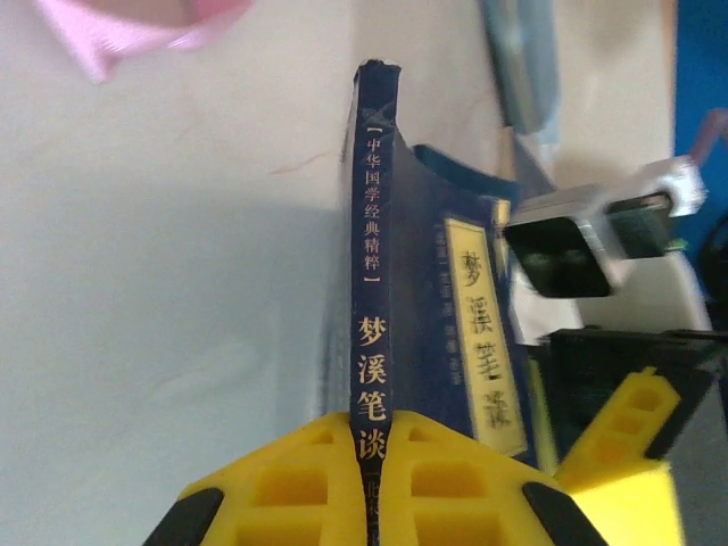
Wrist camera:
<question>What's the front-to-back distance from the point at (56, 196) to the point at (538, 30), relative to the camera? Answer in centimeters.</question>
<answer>The point at (538, 30) is 25.1 centimeters farther back.</answer>
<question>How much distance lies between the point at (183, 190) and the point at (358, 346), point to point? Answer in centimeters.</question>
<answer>That's roughly 10.0 centimeters.</answer>
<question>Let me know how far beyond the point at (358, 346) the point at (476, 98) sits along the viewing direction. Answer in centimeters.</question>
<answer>By about 27.1 centimeters.</answer>
